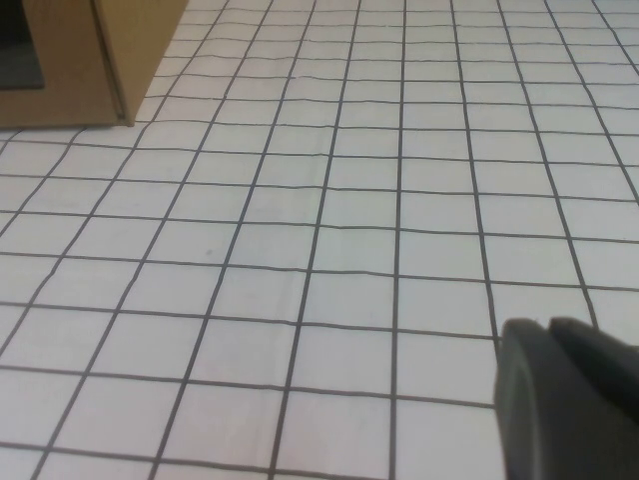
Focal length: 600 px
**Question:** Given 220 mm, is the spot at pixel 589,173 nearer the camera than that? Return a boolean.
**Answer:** False

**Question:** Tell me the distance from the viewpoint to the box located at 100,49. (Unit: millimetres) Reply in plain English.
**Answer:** Looking through the camera, the box located at 100,49 is about 408 mm away.

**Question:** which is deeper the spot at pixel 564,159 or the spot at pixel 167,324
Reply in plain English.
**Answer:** Given the spot at pixel 564,159 and the spot at pixel 167,324, the farther one from the lens is the spot at pixel 564,159.

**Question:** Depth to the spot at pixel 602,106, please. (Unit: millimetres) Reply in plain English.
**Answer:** Relative to the camera, the spot at pixel 602,106 sits at a depth of 445 mm.

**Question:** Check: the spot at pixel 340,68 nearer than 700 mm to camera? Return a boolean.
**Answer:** True

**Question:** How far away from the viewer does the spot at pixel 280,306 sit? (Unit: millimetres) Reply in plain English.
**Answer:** The depth of the spot at pixel 280,306 is 309 mm.

